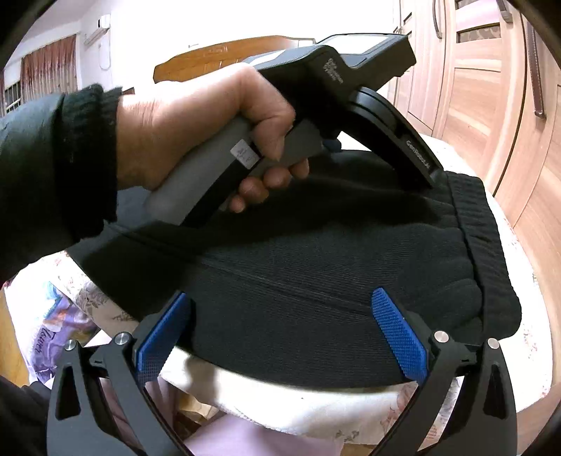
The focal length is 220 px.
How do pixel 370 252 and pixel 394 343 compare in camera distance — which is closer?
pixel 394 343

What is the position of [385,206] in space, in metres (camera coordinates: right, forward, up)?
(0.084, 0.162, 0.021)

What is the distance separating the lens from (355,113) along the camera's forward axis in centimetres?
10.8

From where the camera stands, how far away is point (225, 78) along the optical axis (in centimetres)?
8.6

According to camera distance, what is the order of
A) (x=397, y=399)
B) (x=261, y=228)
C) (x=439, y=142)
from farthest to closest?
(x=439, y=142) > (x=261, y=228) > (x=397, y=399)

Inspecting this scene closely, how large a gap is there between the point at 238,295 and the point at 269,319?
2.2 centimetres

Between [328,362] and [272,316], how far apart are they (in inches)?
1.45

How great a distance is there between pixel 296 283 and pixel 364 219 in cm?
7.4

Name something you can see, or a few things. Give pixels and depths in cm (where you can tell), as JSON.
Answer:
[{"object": "ribbed waistband", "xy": [480, 225]}, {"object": "pants", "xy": [298, 281], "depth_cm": 11.8}]

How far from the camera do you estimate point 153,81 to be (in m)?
1.791

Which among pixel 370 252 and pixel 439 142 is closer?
pixel 370 252

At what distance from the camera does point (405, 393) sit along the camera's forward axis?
0.075 metres

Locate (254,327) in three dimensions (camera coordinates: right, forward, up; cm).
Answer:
(-1.4, 10.1, -4.8)

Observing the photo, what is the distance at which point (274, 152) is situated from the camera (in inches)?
4.64

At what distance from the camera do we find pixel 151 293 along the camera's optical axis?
11.2cm

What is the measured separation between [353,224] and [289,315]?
0.081m

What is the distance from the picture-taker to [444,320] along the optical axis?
0.307ft

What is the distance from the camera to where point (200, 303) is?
4.32 inches
